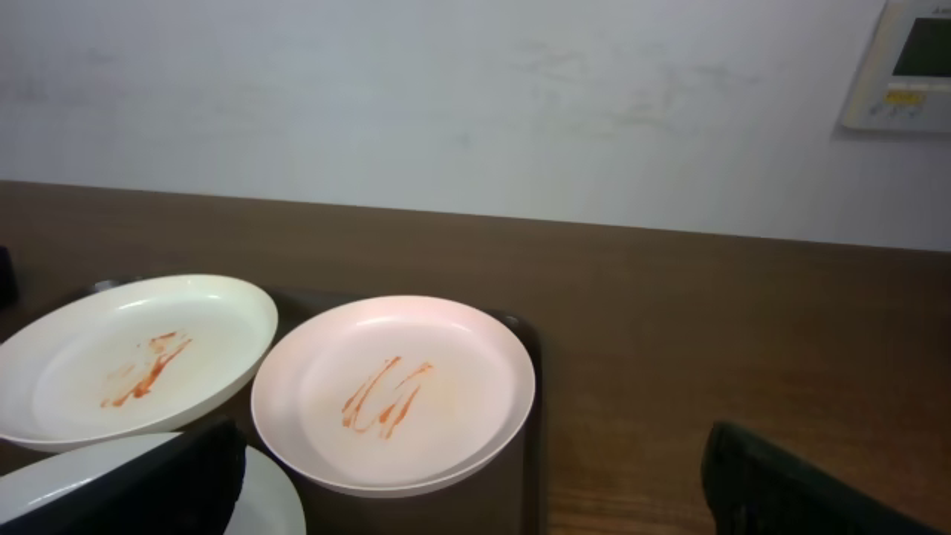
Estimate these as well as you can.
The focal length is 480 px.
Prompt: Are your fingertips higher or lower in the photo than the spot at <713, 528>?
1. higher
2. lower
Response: 1. higher

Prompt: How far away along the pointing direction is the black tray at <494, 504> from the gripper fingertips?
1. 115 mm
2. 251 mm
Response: 1. 115 mm

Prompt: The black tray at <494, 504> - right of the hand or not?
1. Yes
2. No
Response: 1. Yes

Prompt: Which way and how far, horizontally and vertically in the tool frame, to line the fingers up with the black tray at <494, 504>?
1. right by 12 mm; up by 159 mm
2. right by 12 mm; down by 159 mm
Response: 2. right by 12 mm; down by 159 mm

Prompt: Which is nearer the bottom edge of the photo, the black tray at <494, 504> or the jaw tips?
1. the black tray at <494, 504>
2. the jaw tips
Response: 1. the black tray at <494, 504>

